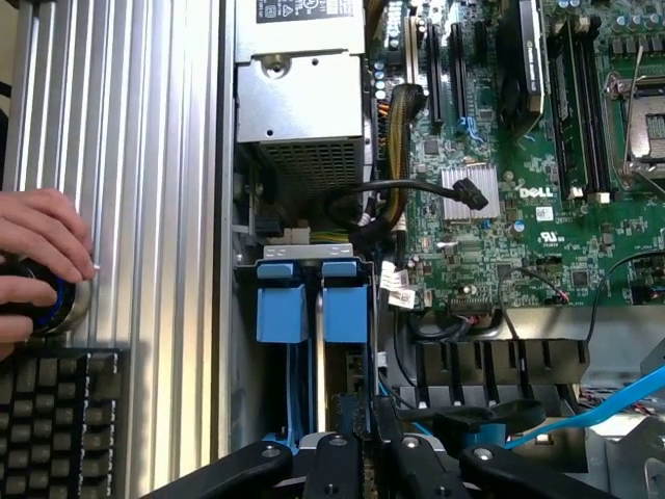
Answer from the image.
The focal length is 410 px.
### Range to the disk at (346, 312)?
20 cm

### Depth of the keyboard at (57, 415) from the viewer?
32 cm

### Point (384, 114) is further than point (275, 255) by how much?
12 cm

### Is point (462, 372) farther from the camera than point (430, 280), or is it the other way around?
point (430, 280)

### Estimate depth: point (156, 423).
35 cm

